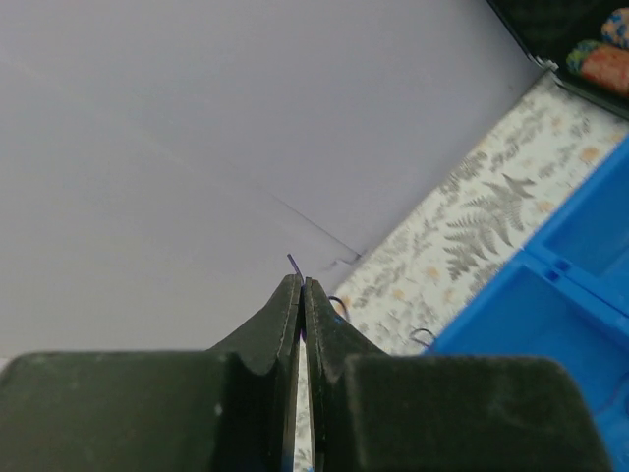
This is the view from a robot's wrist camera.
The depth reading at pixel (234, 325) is 65.0 centimeters.
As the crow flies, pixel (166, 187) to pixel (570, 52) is 52.5 centimeters.
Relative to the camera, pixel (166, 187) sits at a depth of 49.1 centimeters.
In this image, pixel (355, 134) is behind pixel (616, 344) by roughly 18.7 centimeters.
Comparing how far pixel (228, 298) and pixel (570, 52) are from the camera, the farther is pixel (228, 298).
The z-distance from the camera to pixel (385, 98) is 50.6 centimeters.
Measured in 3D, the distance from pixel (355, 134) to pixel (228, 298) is 31.7 centimeters.
